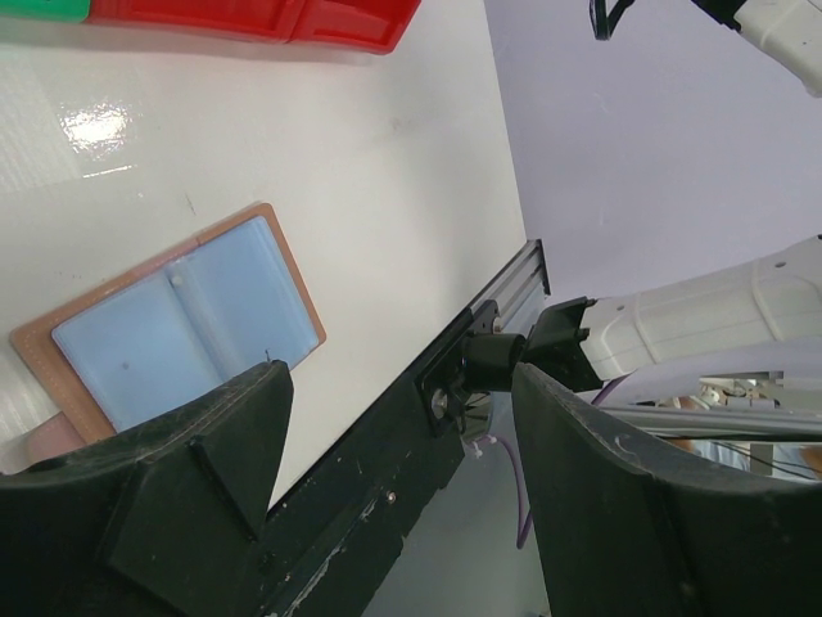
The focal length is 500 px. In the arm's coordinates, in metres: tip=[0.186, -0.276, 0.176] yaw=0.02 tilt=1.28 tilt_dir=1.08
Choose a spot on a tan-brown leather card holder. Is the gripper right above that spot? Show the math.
Tan-brown leather card holder: pixel (180, 329)
Spot straight below the gripper: (115, 363)
Gap right in the image ≈ 0.033 m
Gap up in the image ≈ 0.018 m
Image right, in the arm's axes = (cos(yaw), sin(yaw)) = (cos(0.02), sin(0.02)) = (1.000, 0.020)
Image up, in the arm's axes = (-sin(yaw), cos(yaw)) = (-0.020, 1.000)
Move = gap right * image right + gap up * image up = 0.033 * (1.000, 0.020) + 0.018 * (-0.020, 1.000) = (0.033, 0.019) m
Target = tip + move = (0.186, -0.276) + (0.033, 0.019) = (0.219, -0.257) m
Distance to move = sqrt(0.033^2 + 0.019^2) = 0.038 m
Lined up (within 0.02 m)? 0.038 >= 0.02, so no
